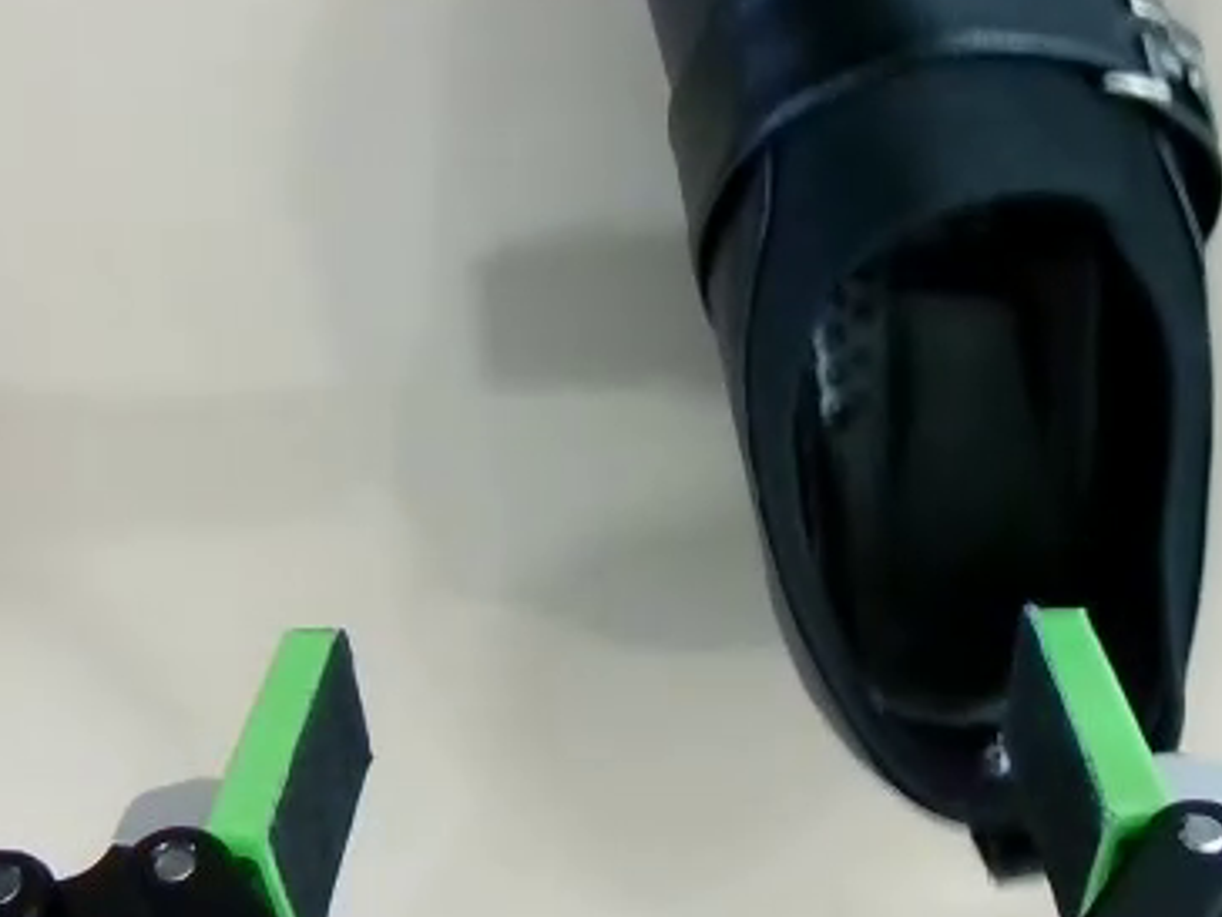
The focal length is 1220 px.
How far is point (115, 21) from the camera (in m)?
0.22
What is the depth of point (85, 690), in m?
0.26
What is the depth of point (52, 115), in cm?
22.7
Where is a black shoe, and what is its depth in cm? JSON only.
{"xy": [941, 122], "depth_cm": 13.4}
